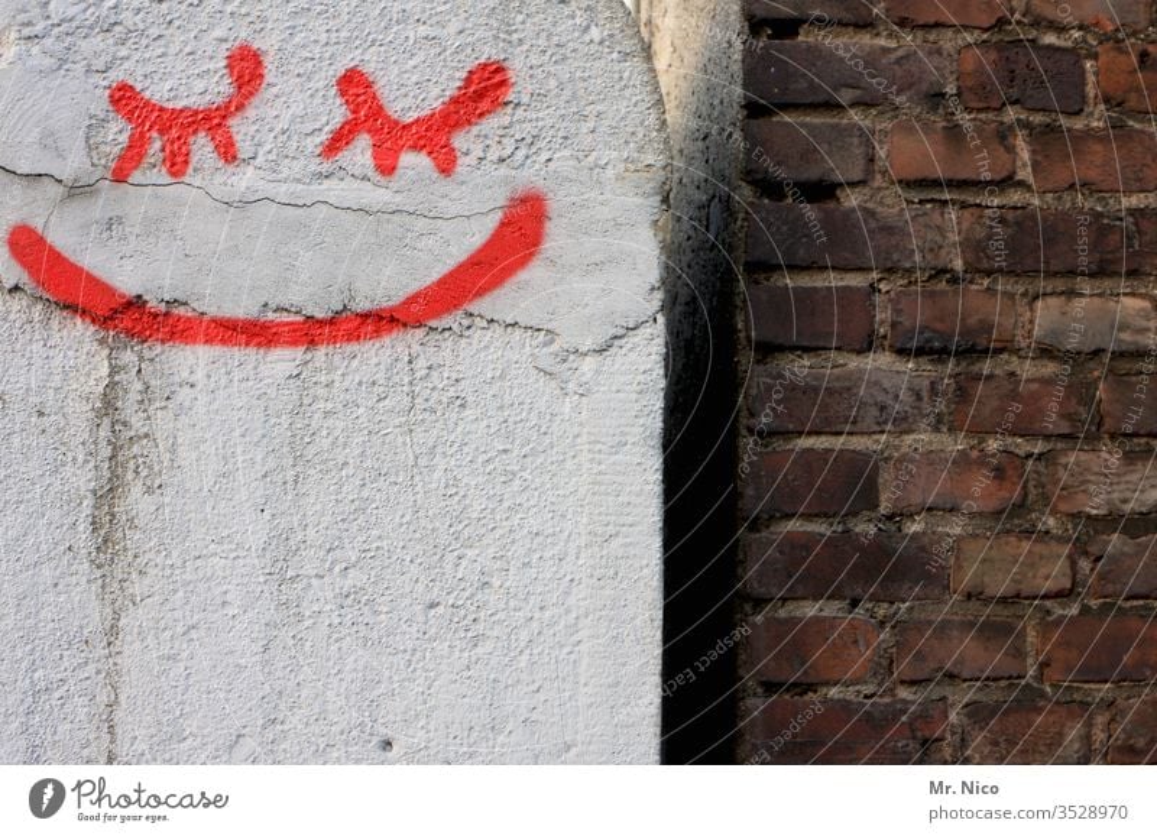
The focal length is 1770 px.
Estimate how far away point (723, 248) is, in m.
2.124
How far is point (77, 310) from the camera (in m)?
1.938
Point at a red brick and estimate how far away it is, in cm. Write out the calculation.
Pixel: (843, 566)
Endpoints: (745, 563), (946, 570)
Span in the image = √((946 - 745)² + (570 - 563)²) = 201 px
Physical span ≈ 23.5 cm
Distance = focal length × physical span / span in the image = 1770 × 23.5 / 201 = 206.9 cm
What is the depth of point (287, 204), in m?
1.953
